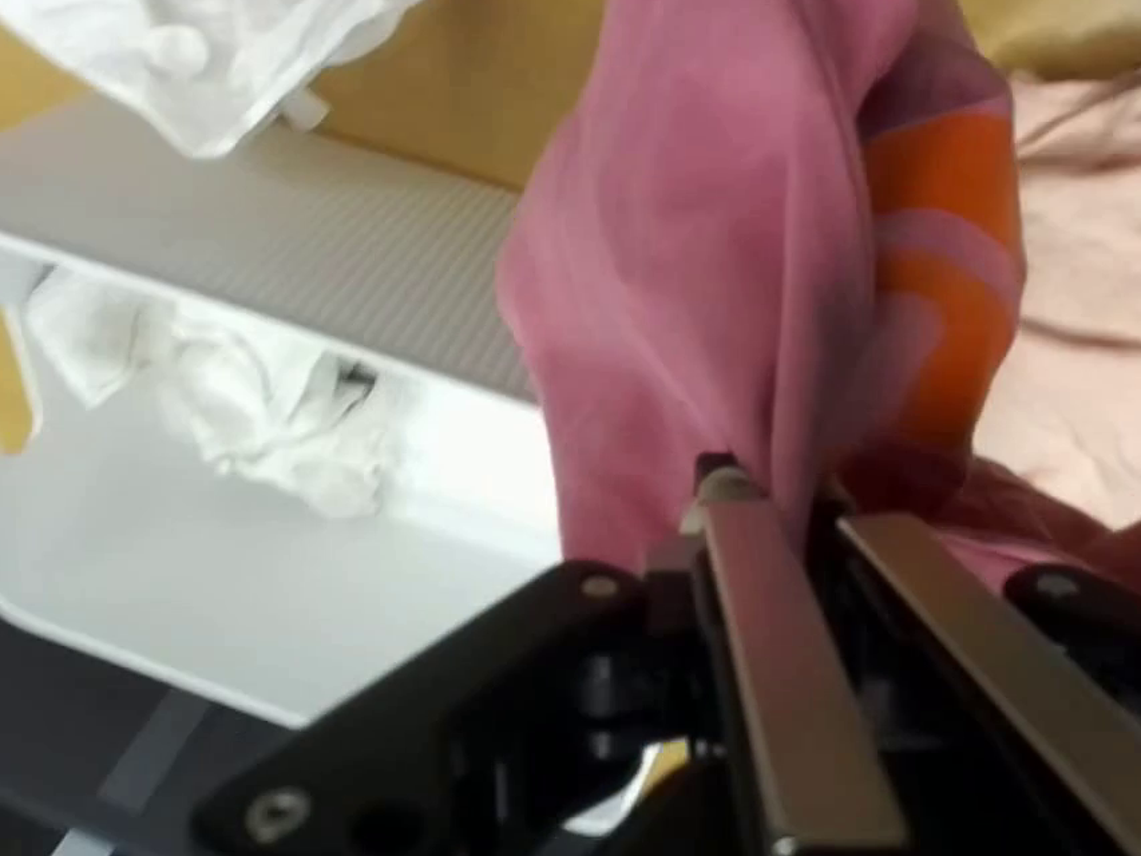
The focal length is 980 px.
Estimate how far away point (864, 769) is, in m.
0.080
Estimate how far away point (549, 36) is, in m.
0.426
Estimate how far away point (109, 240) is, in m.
0.377
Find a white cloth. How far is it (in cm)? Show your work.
Pixel: (284, 413)
Edge pixels: (26, 309), (391, 455)
Apparent span = √((391 − 26)² + (455 − 309)²) = 393 px
Actual span ≈ 20.3 cm
Distance from the camera = focal length × actual span / apparent span = 980 × 20.3 / 393 = 50.6 cm
